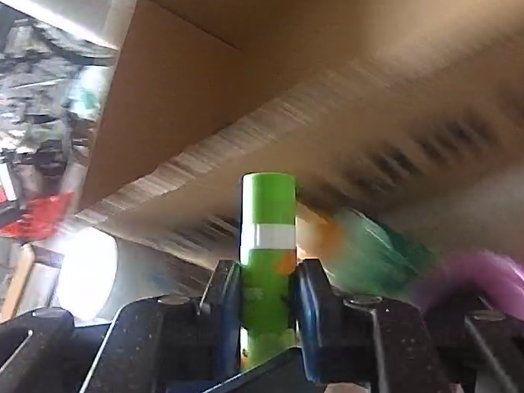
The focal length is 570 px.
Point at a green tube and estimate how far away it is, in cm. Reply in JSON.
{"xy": [266, 237], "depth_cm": 13.2}
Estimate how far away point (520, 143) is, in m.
0.22
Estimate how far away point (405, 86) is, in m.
0.19
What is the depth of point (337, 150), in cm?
23.2
